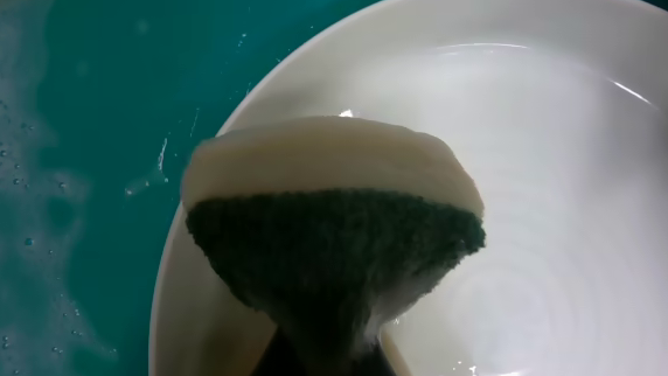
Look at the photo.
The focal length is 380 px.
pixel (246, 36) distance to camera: 115 mm
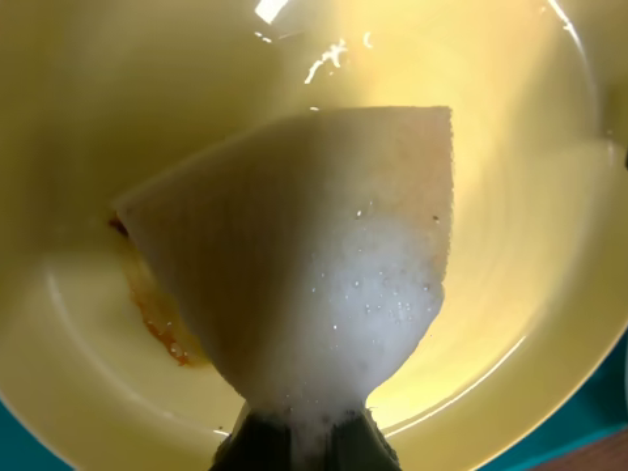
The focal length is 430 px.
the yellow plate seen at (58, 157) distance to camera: 96 mm
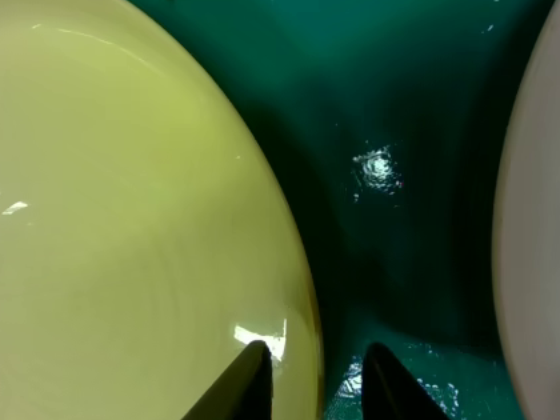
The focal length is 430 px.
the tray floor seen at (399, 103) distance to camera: 98 mm
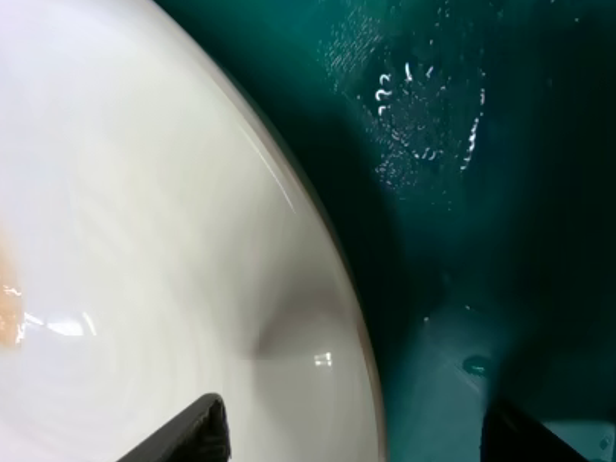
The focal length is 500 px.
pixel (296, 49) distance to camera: 89 mm
